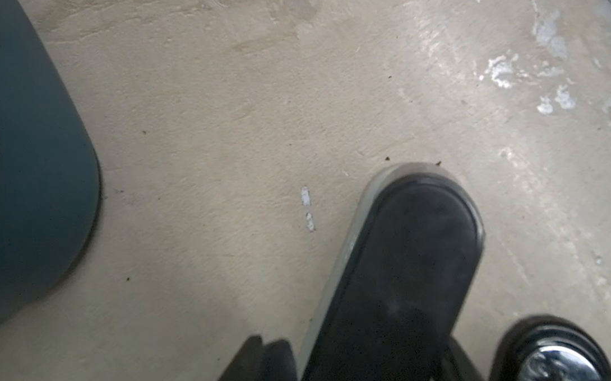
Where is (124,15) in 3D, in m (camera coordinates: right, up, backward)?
(-0.078, 0.073, -0.169)

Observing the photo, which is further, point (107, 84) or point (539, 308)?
point (107, 84)

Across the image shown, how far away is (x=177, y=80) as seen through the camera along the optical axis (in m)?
0.16

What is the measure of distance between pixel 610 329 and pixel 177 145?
173 millimetres

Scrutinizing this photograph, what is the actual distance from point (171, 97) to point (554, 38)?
15.8cm

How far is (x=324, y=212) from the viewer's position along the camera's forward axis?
147 mm

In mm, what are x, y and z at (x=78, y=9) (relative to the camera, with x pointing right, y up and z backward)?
(-99, 76, -173)

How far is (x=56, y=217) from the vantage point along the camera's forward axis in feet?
0.47

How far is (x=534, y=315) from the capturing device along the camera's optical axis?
13.1 centimetres

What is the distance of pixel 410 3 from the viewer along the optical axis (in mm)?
145

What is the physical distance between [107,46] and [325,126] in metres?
0.10

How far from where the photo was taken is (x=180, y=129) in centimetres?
16.0

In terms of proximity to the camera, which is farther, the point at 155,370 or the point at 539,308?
the point at 155,370

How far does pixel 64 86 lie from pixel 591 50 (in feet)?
0.72

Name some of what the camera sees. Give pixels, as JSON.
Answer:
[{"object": "black stapler", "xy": [394, 271]}]

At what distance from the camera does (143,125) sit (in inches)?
6.43

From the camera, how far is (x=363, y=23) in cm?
14.8
